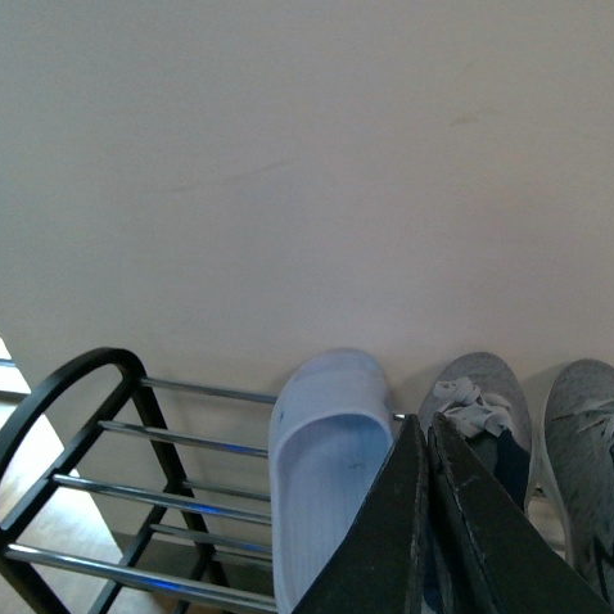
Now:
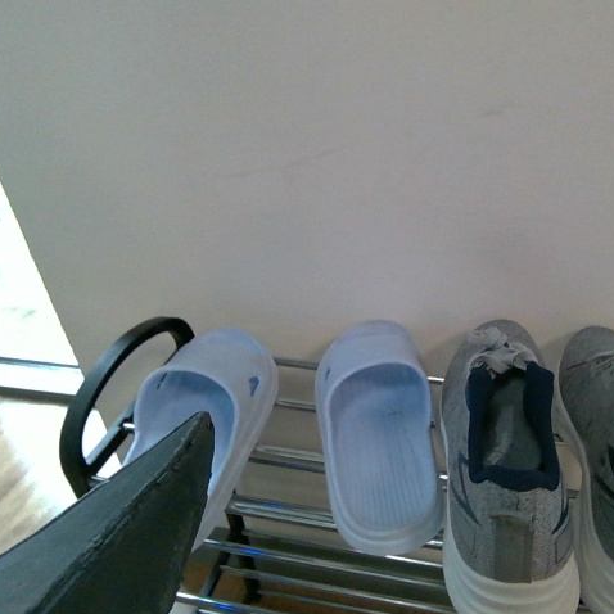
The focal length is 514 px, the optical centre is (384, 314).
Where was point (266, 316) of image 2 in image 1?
[222, 341]
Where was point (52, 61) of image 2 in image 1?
out of view
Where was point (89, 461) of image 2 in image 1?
[5, 526]
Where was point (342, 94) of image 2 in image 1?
[291, 96]
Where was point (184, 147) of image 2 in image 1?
[116, 156]
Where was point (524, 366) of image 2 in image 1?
[498, 433]
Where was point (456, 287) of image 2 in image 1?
[431, 313]
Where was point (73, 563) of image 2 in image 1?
on the gripper
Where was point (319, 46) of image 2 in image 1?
[261, 40]
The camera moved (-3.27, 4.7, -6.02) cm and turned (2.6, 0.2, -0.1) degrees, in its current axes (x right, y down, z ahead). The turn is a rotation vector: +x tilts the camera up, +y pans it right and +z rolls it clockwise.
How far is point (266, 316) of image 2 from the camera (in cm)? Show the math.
Match in image 1: (222, 341)
Lens distortion: small
Without the rotation = (222, 341) rotated by (-2.6, -0.2, 0.1) degrees = (219, 364)
Disparity in y = 364 − 316 = 48 px
Pixels from centre = 364 − 314 = 50 px
Depth = (focal length × move down − pixels from centre × move ahead) ÷ disparity = (514 × 4.7 − 50 × (-6.02)) ÷ 48 = (2415.8 − (-301)) ÷ 48 = 2716.8 ÷ 48 = 56.6 cm
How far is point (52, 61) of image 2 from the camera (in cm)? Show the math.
Match in image 1: out of view, so can't triangulate
Depth by eye ≈ 46.1 cm
